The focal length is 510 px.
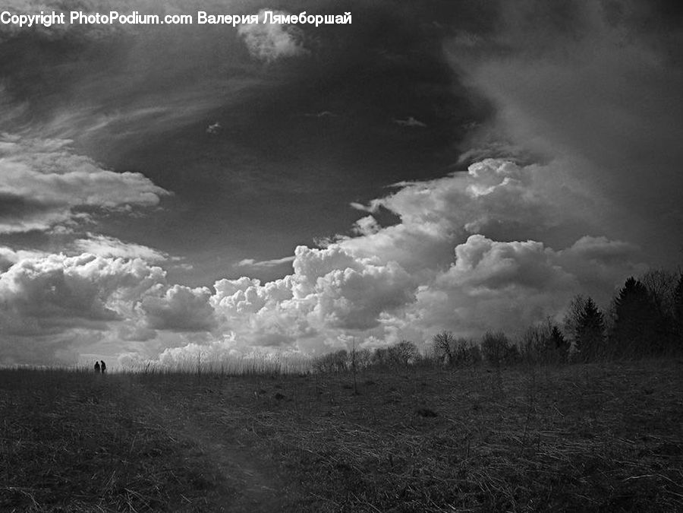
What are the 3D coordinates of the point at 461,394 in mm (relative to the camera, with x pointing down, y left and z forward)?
(5356, -4635, 19875)

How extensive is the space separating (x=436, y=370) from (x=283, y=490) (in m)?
18.7

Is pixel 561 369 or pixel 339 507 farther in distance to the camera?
pixel 561 369

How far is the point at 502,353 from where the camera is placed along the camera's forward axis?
1228 inches

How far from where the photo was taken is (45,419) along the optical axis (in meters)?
14.9

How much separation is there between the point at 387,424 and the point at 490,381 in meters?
8.22

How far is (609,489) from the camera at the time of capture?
930 centimetres

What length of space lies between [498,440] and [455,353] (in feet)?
76.0

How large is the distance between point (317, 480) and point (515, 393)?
11299 mm

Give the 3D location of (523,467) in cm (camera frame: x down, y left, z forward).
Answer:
(432, -373, 1052)

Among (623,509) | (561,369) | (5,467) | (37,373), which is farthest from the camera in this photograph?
(37,373)

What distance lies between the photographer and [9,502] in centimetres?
917

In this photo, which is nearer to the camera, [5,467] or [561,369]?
[5,467]

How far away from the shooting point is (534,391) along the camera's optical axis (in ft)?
62.8

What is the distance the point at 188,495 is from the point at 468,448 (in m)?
6.15

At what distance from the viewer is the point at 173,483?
10266mm

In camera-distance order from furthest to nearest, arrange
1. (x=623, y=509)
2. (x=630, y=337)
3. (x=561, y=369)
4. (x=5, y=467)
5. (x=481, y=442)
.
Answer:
(x=630, y=337), (x=561, y=369), (x=481, y=442), (x=5, y=467), (x=623, y=509)

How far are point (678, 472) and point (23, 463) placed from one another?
43.7 ft

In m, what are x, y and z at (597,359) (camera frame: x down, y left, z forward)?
(5.51, -13.67, 27.34)

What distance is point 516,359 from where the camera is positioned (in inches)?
1172

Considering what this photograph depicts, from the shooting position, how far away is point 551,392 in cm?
1886

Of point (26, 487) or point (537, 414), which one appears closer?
point (26, 487)

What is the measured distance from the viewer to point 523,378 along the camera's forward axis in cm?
2197
